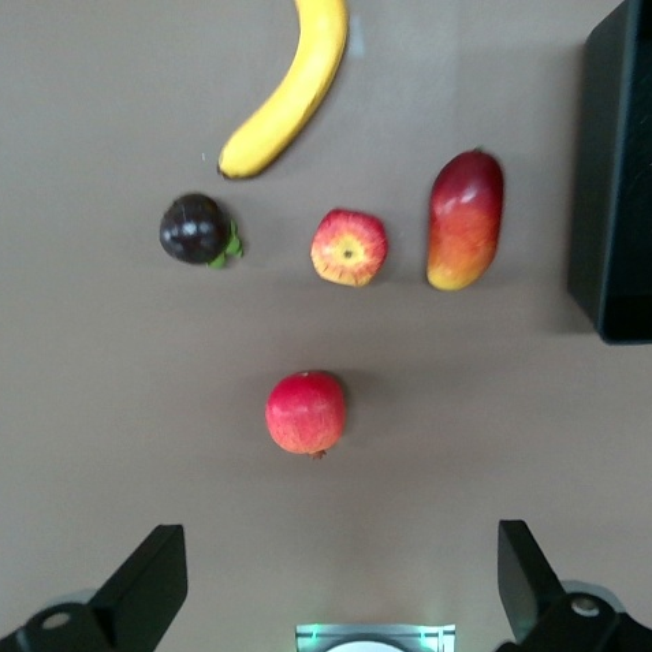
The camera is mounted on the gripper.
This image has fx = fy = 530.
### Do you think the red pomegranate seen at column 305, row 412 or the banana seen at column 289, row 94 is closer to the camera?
banana

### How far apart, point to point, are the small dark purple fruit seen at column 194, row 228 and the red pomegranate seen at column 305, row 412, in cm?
18.8

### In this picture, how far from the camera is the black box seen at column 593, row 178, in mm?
423

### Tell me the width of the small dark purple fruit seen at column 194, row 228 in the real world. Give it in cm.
5.7

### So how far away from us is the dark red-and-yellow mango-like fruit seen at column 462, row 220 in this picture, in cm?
43.6

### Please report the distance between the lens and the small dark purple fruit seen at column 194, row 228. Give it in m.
0.444

